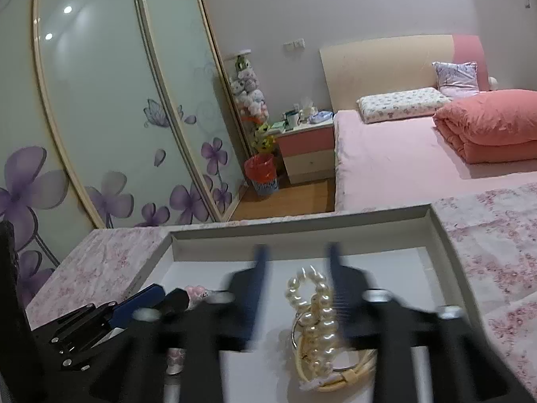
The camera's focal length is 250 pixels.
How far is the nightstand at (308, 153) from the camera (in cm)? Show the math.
Physical span ≈ 45.8 cm
Endpoints: (303, 123), (314, 180)
Apparent span = √((314 − 303)² + (180 − 123)²) = 58 px
Distance = focal length × physical span ÷ apparent span = 250 × 45.8 ÷ 58 = 197.4 cm
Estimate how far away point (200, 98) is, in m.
1.635
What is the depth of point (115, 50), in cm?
86.1
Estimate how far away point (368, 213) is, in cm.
23.7
